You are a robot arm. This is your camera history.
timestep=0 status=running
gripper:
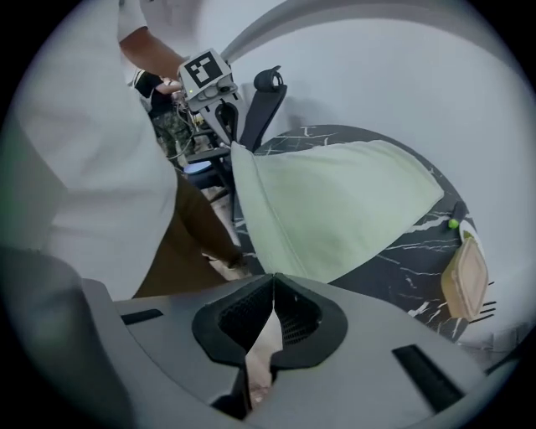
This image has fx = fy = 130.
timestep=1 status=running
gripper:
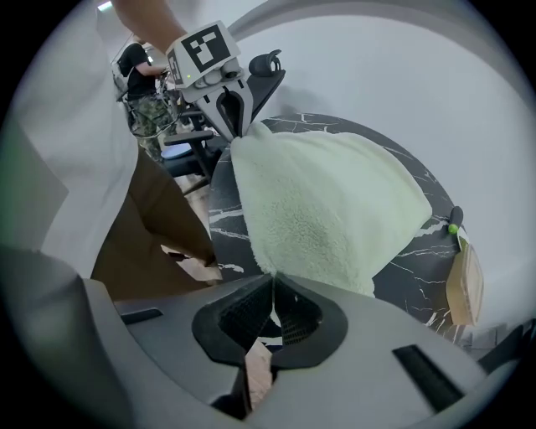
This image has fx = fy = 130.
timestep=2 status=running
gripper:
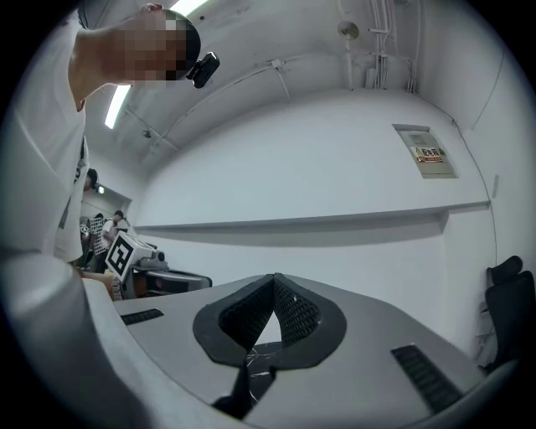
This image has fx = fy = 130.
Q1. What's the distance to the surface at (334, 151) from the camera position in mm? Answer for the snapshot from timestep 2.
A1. Around 797 millimeters.

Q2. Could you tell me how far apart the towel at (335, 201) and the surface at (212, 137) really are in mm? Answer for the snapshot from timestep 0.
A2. Around 1204 millimeters, point to point.

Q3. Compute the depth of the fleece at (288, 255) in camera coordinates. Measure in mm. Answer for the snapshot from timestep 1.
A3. Looks like 124 millimeters.

